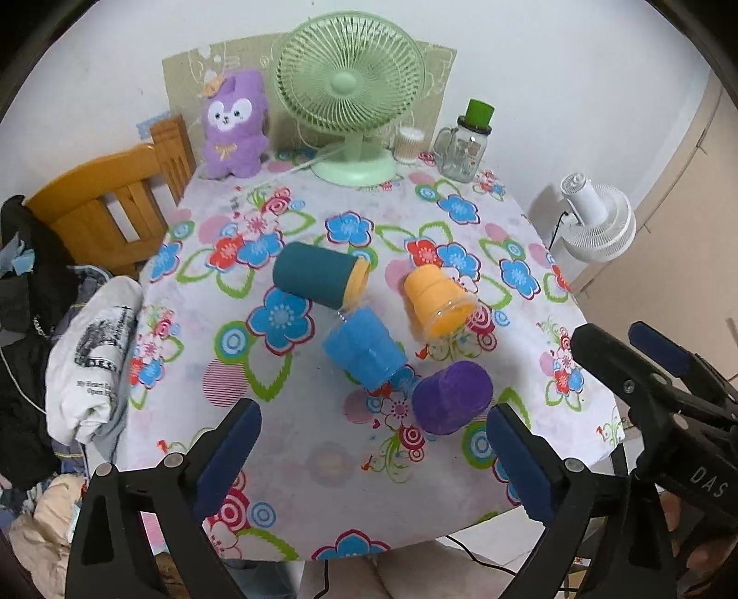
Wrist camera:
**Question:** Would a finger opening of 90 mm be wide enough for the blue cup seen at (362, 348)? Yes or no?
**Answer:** yes

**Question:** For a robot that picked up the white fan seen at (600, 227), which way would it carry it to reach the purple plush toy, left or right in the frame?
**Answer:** left

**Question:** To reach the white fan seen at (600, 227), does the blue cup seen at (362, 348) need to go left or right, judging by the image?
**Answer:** right

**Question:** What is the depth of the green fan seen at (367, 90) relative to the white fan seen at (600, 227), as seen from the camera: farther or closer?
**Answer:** closer

